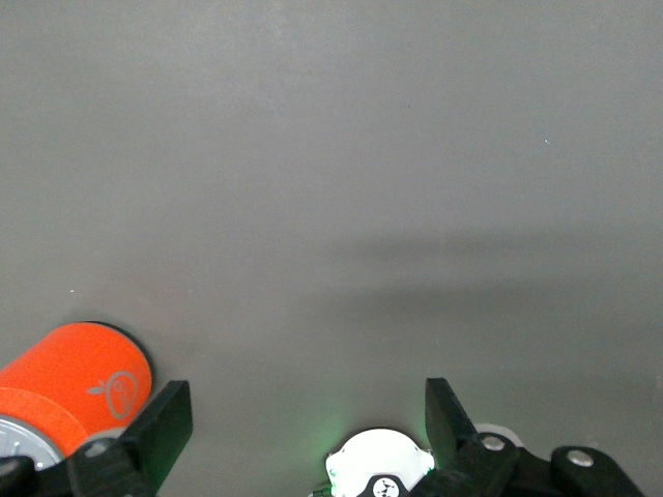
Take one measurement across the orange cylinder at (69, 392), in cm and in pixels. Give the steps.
True size ≈ 18.3 cm
Endpoints: (24, 428), (135, 343)
Apparent size = √((135 - 24)² + (428 - 343)²) = 140 px
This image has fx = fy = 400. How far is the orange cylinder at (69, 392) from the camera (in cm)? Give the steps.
Distance from the camera = focal length × true size / apparent size = 400 × 18.3 / 140 = 52.3 cm
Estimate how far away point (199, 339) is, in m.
0.632
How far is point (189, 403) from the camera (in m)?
0.159
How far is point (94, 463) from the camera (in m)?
0.102
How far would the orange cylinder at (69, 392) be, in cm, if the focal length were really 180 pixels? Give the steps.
Distance from the camera = focal length × true size / apparent size = 180 × 18.3 / 140 = 23.5 cm
